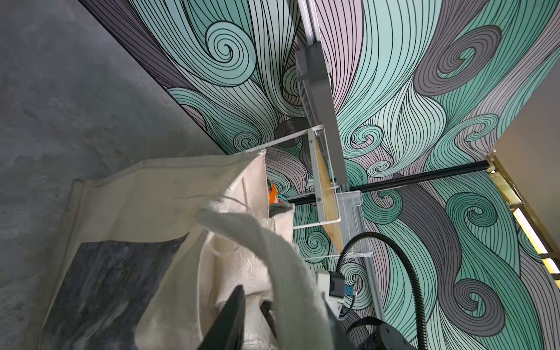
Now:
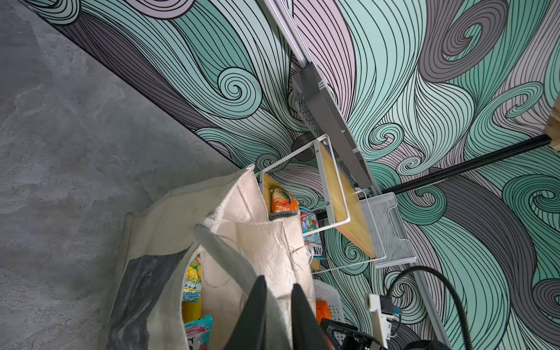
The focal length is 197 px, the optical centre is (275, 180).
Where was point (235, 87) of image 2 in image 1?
[226, 47]
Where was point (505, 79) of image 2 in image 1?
[475, 106]
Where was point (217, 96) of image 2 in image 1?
[201, 53]
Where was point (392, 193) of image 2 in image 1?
[359, 192]
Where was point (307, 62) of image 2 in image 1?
[315, 40]
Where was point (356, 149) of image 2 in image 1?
[340, 145]
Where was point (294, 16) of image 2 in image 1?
out of view
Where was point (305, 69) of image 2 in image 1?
[311, 48]
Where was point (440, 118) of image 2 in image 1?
[416, 130]
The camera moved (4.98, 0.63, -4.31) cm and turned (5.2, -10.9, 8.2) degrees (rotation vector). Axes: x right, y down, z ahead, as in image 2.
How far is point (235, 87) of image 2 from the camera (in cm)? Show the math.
In image 1: (226, 47)
Lens distortion: small, but non-square pixels can throw off triangulation
Depth ≈ 54.5 cm
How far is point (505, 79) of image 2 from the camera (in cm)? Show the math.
In image 1: (475, 106)
Lens distortion: small, but non-square pixels can throw off triangulation
Depth ≈ 54.5 cm
